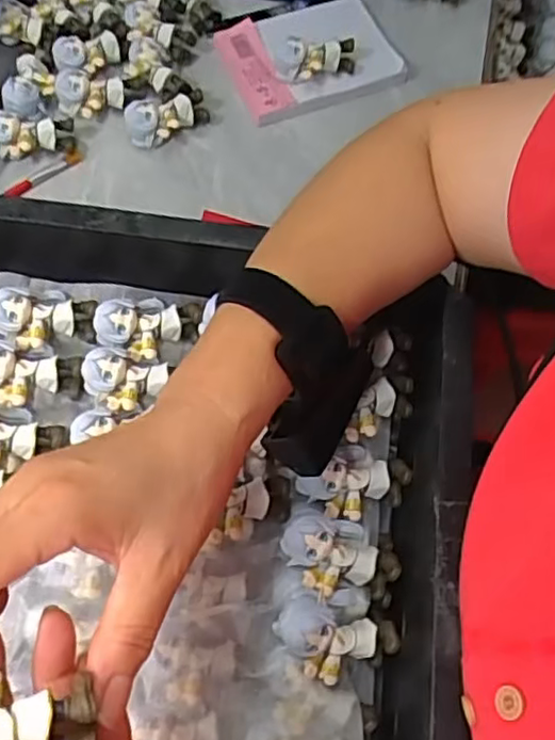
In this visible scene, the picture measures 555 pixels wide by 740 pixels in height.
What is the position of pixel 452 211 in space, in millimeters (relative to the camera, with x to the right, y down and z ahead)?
(83, -75, 328)

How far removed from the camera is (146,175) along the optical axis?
49.9 centimetres

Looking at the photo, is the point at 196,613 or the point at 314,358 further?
the point at 196,613

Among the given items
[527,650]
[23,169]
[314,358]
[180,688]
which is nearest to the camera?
[527,650]

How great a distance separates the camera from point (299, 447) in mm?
336

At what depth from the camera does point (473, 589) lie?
261 mm

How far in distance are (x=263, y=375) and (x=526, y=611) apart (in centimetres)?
13.7

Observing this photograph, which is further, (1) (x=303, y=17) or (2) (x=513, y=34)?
(2) (x=513, y=34)

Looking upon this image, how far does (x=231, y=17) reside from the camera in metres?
0.526

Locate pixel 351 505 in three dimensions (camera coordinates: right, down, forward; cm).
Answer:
(4.0, 7.4, 36.9)

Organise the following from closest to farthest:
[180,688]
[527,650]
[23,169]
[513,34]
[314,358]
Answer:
[527,650], [314,358], [180,688], [23,169], [513,34]

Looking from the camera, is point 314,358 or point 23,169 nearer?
point 314,358

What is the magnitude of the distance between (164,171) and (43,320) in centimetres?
15.9

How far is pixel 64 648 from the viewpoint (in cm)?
23.4

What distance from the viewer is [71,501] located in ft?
0.756

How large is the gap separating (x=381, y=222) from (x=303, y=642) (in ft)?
0.671

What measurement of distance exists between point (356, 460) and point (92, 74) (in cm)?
34.8

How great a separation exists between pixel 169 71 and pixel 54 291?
19.0 cm

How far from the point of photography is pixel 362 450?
15.40 inches

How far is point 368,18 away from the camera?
0.522 m

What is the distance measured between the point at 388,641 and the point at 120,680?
0.165 m

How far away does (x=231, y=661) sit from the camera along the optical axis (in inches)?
13.65

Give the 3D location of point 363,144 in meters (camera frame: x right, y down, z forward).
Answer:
(0.043, -0.112, 0.346)
